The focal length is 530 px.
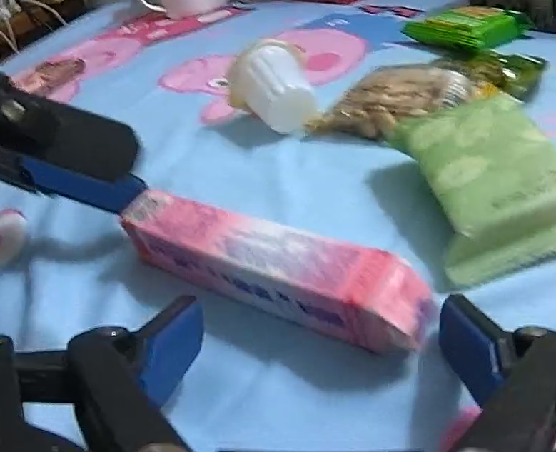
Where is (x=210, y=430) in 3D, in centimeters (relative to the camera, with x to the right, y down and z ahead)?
(-2.0, 5.9, 14.6)

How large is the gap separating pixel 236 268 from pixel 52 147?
6.5 cm

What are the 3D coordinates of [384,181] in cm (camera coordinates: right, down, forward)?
(4.6, -1.9, 22.6)

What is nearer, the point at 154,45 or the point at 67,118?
the point at 67,118

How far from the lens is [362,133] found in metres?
0.255

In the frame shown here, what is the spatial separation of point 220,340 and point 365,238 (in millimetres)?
68

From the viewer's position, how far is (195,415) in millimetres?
150

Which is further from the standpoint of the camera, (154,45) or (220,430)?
(154,45)

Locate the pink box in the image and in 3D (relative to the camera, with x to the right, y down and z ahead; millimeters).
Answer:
[275,268], at (-1, 12, 151)

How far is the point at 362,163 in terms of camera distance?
0.242 m

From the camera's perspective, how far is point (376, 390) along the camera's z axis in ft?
0.472

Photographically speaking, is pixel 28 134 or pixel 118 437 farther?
pixel 28 134

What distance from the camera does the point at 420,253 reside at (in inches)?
7.30

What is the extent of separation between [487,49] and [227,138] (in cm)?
18.2

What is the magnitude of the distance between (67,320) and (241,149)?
0.428ft

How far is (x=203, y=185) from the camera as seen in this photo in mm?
257

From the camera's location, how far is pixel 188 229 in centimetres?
18.4

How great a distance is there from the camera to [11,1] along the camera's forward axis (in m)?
0.785
